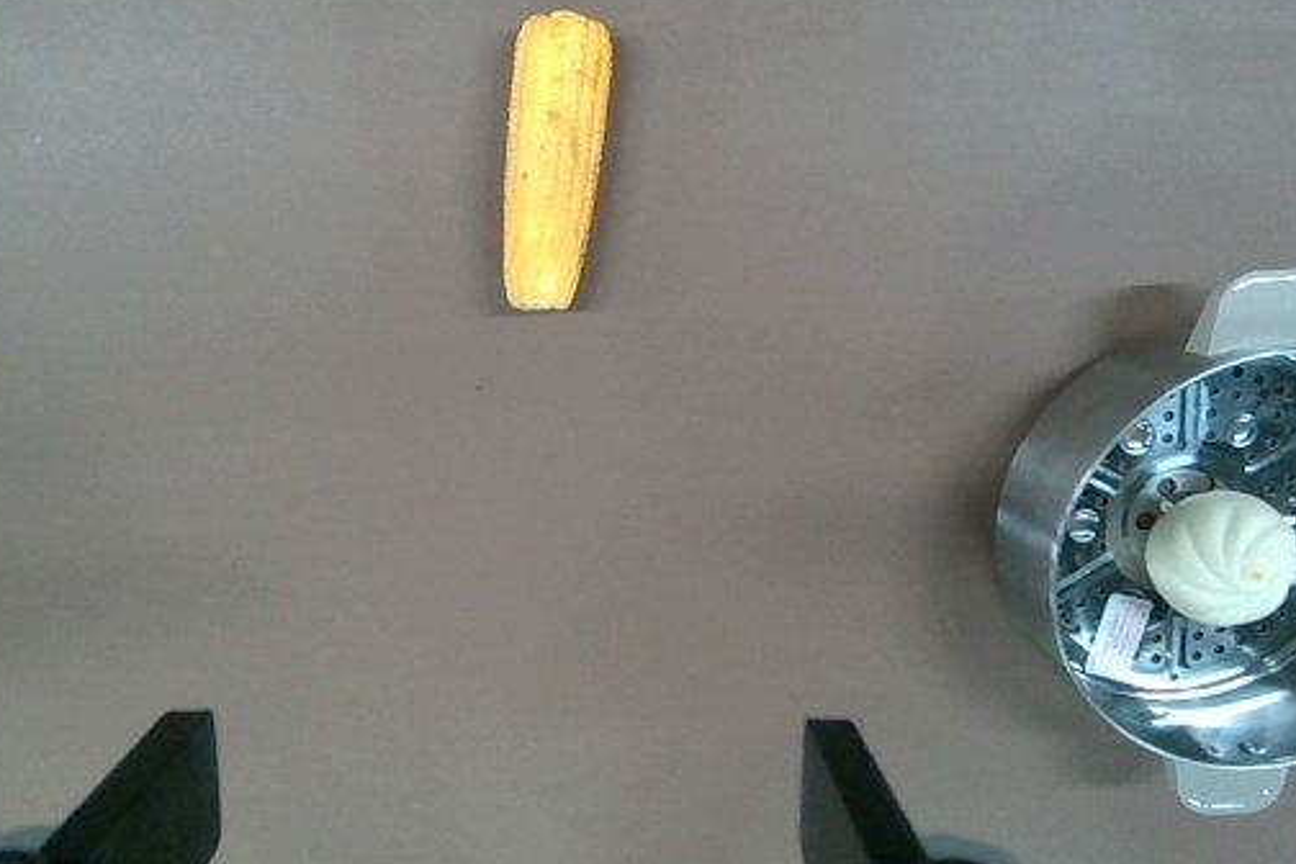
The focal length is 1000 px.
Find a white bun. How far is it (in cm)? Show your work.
Position in the image: (1217, 551)
Endpoints: (1221, 489), (1221, 626)
Size in pixels = 626 - 489 = 137 px
Actual size ≈ 7.9 cm
Depth = focal length * actual size / size in pixels = 1000 * 7.9 / 137 = 57.7 cm
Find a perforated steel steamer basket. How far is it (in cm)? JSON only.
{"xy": [1040, 505], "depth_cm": 54.7}
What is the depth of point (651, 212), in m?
0.564
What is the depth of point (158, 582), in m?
0.609
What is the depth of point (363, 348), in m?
0.580
